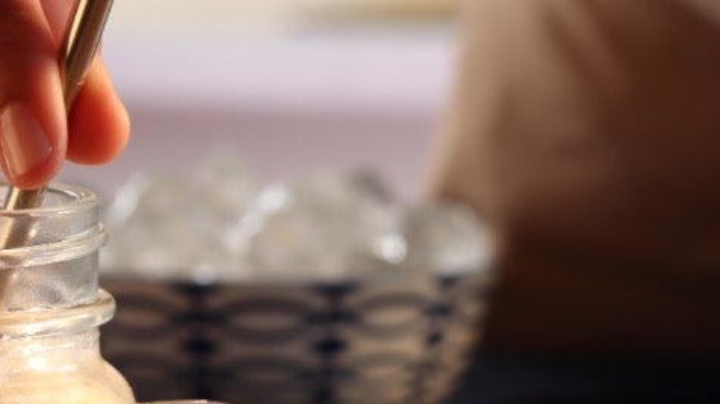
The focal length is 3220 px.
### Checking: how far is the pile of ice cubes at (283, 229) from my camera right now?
I'd estimate 91.6 cm.

